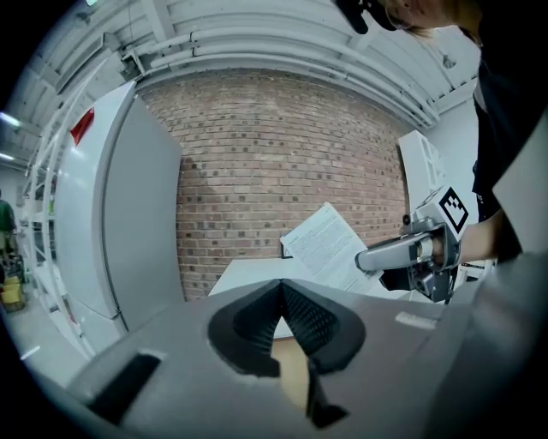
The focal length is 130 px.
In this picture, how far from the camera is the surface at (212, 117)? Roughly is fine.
81 cm

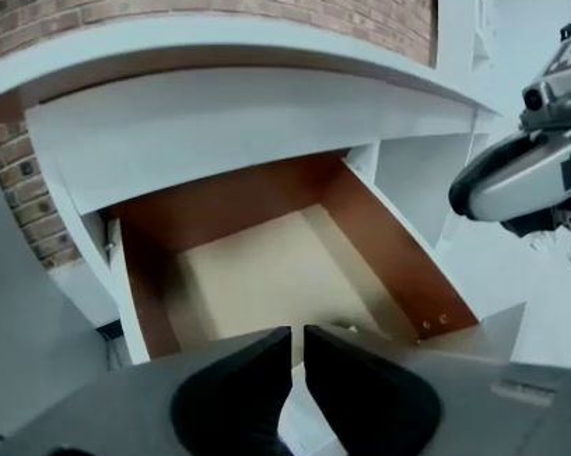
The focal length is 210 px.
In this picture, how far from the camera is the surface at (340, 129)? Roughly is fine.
21 cm

